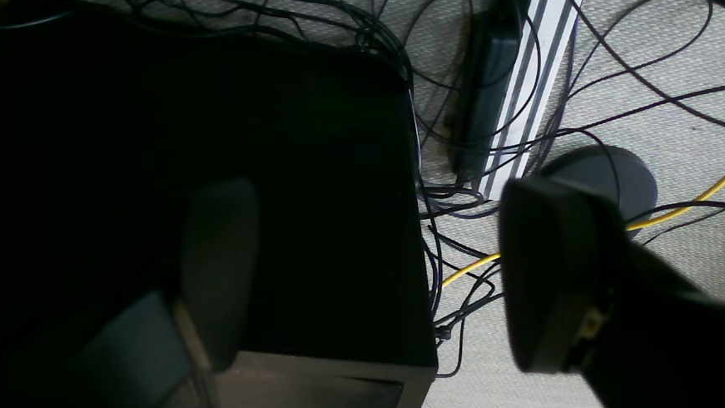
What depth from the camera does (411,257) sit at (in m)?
0.28

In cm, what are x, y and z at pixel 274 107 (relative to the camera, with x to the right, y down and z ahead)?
(-8.1, -8.8, 43.1)

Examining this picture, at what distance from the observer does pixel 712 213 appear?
2.391 ft

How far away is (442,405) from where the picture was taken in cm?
112.9

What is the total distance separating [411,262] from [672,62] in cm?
55.1

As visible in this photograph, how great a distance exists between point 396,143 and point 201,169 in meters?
0.16

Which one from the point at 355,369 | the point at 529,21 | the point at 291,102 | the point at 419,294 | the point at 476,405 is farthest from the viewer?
the point at 476,405

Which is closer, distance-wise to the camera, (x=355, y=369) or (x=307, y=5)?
(x=355, y=369)

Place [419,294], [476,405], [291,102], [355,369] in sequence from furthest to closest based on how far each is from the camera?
[476,405], [291,102], [419,294], [355,369]

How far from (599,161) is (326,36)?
438 mm

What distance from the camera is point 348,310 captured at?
24.0cm

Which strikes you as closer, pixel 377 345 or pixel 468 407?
pixel 377 345

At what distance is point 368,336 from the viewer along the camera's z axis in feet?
0.74

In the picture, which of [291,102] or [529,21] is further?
[529,21]

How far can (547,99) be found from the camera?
1.960ft

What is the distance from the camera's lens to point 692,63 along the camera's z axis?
59.2 cm

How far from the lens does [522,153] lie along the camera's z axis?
644 millimetres

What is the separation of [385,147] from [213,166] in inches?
5.47

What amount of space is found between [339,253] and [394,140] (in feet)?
0.52

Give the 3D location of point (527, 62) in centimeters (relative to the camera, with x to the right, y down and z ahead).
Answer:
(20.5, -17.5, 56.3)

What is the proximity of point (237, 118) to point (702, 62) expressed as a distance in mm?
605

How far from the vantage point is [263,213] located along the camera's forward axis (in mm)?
298

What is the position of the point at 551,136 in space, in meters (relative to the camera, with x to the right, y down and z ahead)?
(0.275, -0.097, 0.650)
